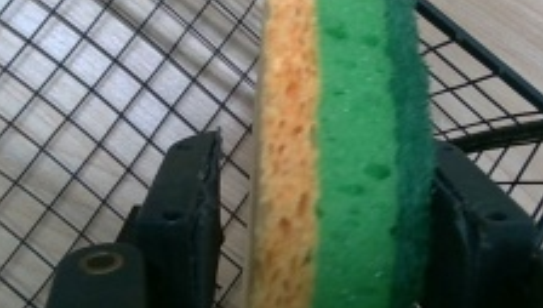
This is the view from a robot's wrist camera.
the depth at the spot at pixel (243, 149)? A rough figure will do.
18 cm
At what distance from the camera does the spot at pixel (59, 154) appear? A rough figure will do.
17 cm
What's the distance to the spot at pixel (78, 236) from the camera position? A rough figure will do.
17 cm
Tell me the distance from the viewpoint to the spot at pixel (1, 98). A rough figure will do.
17 cm
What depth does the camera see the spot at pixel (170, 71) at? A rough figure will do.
18 cm
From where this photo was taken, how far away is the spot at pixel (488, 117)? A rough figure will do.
20 cm
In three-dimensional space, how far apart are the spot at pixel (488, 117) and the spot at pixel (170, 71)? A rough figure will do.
12 cm
